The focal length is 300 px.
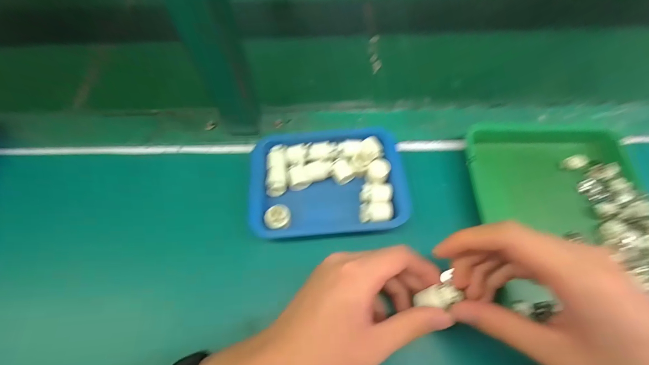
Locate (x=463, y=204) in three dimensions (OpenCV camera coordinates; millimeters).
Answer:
(156, 24, 332)

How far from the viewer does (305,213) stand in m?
0.317

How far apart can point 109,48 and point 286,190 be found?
40.0 cm

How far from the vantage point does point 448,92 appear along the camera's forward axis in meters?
0.392

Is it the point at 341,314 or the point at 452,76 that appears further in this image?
the point at 452,76

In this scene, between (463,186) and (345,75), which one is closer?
(463,186)

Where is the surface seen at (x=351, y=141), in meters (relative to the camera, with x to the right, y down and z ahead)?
(0.029, -0.045, 0.327)

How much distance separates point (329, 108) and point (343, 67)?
7.2 cm

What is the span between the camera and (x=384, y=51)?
42.8 cm

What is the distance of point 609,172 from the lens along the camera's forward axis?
30.9cm

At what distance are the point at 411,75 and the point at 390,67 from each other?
3.2 centimetres

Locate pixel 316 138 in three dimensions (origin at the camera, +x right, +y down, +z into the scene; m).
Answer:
(-0.009, -0.050, 0.339)

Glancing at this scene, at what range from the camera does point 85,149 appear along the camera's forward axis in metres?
0.319

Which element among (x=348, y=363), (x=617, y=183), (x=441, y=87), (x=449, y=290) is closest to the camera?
(x=348, y=363)

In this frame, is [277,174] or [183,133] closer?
[277,174]

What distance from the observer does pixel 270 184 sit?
308 mm

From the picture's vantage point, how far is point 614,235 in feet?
0.912

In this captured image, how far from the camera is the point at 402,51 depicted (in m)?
0.428

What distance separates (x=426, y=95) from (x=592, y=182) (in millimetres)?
202

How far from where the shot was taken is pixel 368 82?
0.407 m

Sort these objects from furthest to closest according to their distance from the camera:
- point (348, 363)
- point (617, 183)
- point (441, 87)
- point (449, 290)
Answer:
1. point (441, 87)
2. point (617, 183)
3. point (449, 290)
4. point (348, 363)

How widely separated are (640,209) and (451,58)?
27.3cm

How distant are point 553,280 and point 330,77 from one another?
33.1 cm
